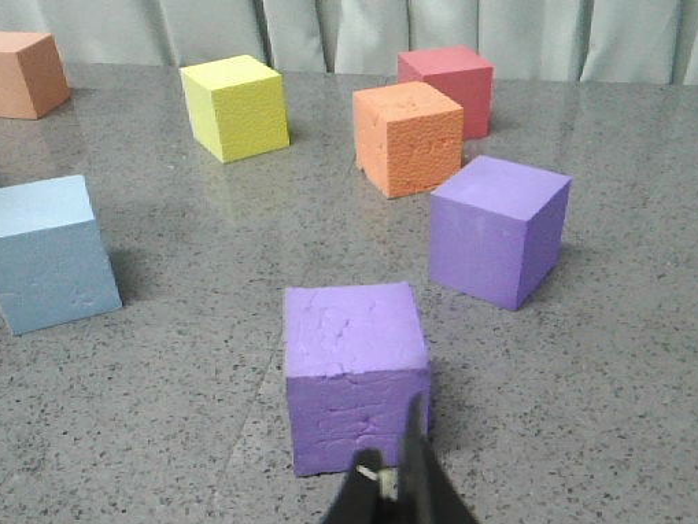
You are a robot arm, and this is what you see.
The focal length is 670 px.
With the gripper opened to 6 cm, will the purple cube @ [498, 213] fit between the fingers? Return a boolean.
False
